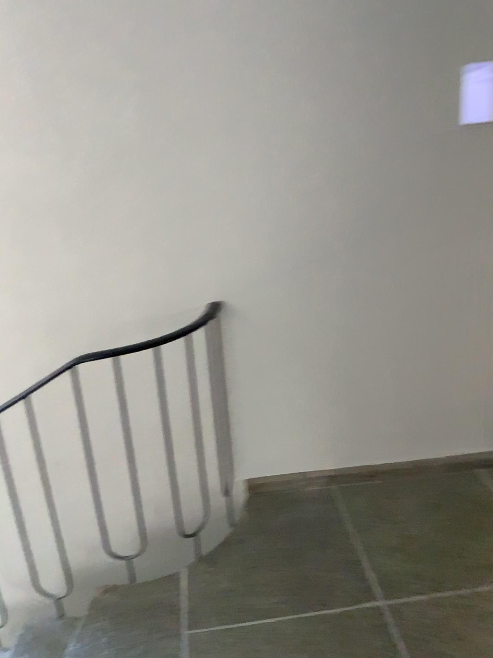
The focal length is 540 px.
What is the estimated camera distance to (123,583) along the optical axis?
7.34ft

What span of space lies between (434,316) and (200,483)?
1.25 metres

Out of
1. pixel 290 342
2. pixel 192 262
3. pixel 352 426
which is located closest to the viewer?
pixel 192 262

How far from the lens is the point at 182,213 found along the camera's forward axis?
6.76ft

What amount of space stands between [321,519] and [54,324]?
1342 millimetres

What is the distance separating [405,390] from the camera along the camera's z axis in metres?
2.38

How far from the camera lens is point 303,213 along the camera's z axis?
2096 millimetres

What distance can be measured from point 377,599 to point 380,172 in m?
1.53

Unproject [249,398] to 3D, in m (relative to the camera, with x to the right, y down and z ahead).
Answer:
(0.02, 0.33, 2.34)

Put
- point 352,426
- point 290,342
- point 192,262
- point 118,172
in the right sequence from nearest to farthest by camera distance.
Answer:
point 118,172 < point 192,262 < point 290,342 < point 352,426

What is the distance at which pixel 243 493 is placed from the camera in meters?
2.46

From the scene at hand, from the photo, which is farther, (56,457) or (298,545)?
(56,457)

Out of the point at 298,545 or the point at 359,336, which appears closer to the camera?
the point at 298,545

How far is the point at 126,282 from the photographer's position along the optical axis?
2.12 m

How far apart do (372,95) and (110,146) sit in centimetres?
97

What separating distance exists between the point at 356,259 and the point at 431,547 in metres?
1.14

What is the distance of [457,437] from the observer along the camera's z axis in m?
2.48

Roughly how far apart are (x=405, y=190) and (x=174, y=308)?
1015mm

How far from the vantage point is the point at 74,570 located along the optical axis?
2387 millimetres

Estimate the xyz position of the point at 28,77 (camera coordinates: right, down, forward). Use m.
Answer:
(-0.74, -0.84, 1.86)

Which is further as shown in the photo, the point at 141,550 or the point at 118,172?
the point at 141,550

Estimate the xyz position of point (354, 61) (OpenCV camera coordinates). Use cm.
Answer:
(39, -93, 194)

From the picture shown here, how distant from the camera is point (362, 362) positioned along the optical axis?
2.32 metres
